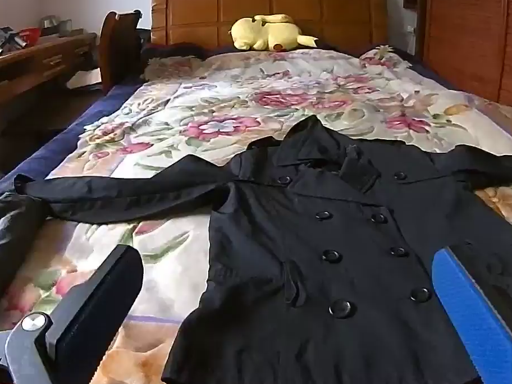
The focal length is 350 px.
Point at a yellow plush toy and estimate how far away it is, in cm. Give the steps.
Location: (274, 32)
Edge pixels: (231, 35), (299, 31)
Apparent span = sqrt((299 - 231)^2 + (35 - 31)^2) = 68 px
True span ≈ 36.6 cm
Distance from the camera = focal length * true span / apparent span = 350 * 36.6 / 68 = 188.4 cm
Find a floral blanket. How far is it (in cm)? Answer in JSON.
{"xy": [209, 108], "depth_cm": 107.3}
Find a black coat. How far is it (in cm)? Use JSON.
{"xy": [318, 309], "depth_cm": 34.2}
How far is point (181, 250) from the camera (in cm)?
44.5
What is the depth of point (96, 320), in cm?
7.4
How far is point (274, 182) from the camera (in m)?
0.608
